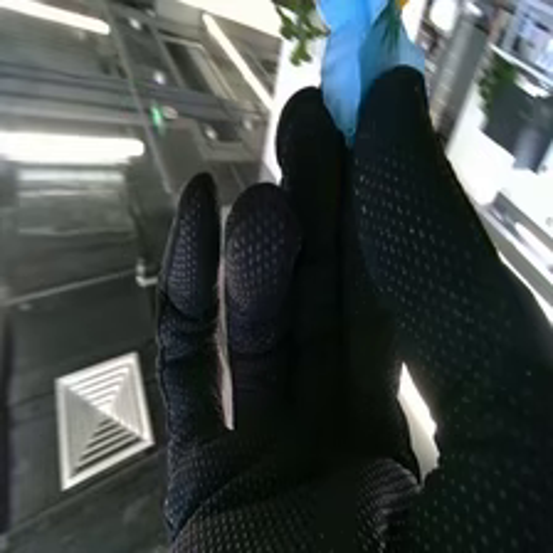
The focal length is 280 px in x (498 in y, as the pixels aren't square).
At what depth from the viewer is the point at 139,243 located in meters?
2.65

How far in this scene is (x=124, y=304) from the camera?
2336 millimetres

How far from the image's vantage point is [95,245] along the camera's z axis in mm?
2460

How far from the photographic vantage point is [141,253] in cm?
261.0

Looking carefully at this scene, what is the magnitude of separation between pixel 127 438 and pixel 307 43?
94.80 inches

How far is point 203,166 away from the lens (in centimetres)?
352.9

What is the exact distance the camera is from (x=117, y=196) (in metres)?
2.77

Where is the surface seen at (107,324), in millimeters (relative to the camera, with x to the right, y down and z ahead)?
(-1374, 228, 2213)

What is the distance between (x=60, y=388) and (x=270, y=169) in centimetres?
269.0

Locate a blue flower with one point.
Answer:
(369, 50)

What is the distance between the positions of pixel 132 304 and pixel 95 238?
542 millimetres

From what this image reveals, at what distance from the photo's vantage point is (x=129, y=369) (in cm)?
203.5

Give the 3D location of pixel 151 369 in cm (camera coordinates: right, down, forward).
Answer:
(-101.3, 42.4, 220.3)

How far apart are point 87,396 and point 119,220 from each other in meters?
1.11

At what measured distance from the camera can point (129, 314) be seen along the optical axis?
2314 millimetres
